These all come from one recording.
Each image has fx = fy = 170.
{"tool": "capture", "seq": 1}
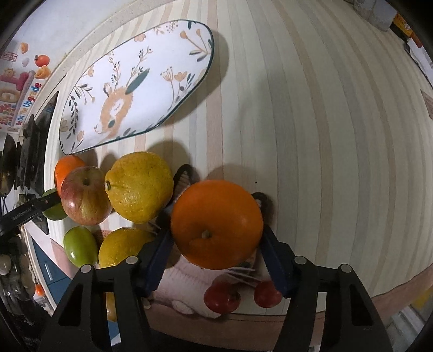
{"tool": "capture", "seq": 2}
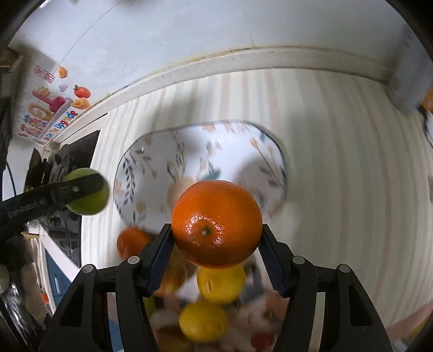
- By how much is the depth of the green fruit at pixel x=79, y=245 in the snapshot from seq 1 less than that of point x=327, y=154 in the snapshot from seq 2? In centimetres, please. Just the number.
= 4.1
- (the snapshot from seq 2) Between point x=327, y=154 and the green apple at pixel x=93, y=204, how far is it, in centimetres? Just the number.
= 28.6
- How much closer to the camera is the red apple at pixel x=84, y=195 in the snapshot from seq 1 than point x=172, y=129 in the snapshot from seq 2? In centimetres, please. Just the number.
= 12.4
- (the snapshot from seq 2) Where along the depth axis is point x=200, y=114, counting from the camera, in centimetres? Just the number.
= 26.9
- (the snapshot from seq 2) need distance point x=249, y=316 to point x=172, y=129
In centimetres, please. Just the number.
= 29.6
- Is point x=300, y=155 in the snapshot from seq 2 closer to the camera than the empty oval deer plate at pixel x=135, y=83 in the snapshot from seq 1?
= No
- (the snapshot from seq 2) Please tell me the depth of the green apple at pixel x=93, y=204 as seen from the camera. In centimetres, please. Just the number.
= 13.7
